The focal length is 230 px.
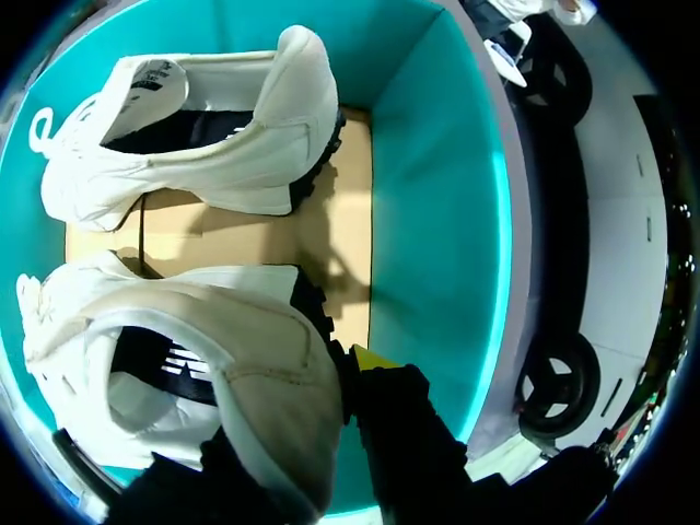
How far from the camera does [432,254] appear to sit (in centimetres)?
11.9

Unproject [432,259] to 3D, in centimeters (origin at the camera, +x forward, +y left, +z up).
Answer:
(11.9, -4.9, 0.1)

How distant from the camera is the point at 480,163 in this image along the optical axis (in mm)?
80

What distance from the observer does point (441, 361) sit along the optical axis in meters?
0.105

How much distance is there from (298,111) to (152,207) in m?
0.167

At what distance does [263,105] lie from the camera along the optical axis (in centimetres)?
7.0

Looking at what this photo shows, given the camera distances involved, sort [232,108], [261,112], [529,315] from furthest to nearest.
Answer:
1. [529,315]
2. [232,108]
3. [261,112]

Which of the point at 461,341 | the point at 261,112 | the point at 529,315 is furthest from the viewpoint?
the point at 529,315

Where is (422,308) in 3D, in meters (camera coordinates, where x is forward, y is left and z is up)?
(0.127, -0.046, -0.027)

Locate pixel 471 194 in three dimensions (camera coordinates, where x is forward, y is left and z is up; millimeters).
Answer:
(87, -57, 30)

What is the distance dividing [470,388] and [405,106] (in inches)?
6.92

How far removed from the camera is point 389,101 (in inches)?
6.07

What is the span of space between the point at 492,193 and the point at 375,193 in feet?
0.407

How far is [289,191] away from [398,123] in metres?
0.095

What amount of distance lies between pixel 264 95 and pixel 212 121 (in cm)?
9.2

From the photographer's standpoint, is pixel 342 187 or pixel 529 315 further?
pixel 529 315

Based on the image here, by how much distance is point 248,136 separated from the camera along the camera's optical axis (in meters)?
0.081

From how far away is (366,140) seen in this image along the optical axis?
7.67 inches

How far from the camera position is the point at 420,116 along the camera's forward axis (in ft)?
0.386

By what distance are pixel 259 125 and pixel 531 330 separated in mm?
467

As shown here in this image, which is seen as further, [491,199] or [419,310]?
[419,310]

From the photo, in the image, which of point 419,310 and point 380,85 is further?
point 380,85

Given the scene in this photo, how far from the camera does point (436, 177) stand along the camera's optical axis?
11.1 centimetres
